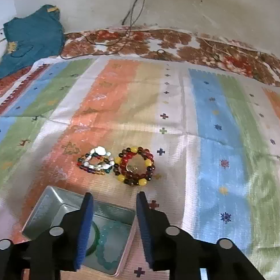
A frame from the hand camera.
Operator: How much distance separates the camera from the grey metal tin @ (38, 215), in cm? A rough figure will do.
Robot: The grey metal tin @ (38, 215) sits about 21 centimetres away.
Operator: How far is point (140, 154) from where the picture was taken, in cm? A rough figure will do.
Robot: Roughly 34 centimetres from the viewpoint.
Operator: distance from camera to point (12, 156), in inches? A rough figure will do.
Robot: Point (12, 156) sits about 13 inches away.
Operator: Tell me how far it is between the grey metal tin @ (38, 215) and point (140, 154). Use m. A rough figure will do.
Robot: I'd say 0.22 metres.
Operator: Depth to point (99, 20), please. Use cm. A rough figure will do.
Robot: Approximately 87 centimetres.
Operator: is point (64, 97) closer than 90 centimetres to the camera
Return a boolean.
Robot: True
